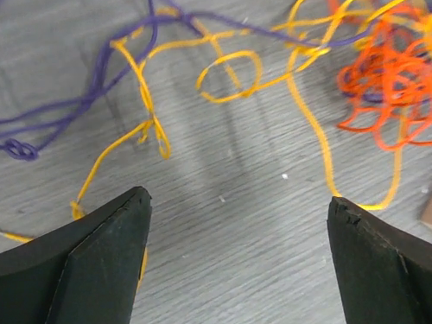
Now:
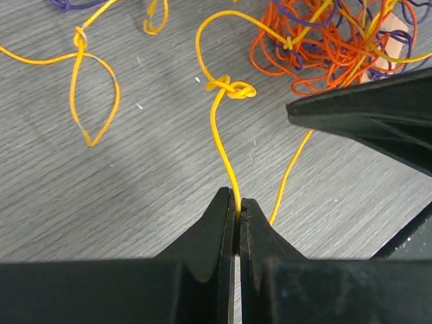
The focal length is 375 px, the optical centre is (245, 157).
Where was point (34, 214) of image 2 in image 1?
hidden
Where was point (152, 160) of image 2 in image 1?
[224, 254]
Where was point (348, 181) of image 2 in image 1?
hidden
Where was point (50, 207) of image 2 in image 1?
hidden
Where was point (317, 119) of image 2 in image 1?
moved
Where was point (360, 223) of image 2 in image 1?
out of view
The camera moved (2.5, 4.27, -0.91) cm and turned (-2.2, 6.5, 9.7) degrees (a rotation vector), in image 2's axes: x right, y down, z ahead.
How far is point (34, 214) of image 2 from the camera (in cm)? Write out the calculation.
In image 1: hidden, so can't triangulate
Estimated depth ≈ 17.3 cm
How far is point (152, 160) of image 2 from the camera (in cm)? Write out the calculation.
In image 1: (224, 254)
Lens distortion: small
Corrected for the turn = (224, 254) rotated by (2.2, -6.5, -9.7) degrees = (197, 245)
Disparity in y = 245 − 160 = 85 px
Pixels from centre = 245 − 157 = 88 px
Depth = (focal length × move down − pixels from centre × move ahead) / disparity = (375 × 4.27 − 88 × (-0.91)) / 85 = (1601.25 − (-80.08)) / 85 = 1681.33 / 85 = 19.8 cm
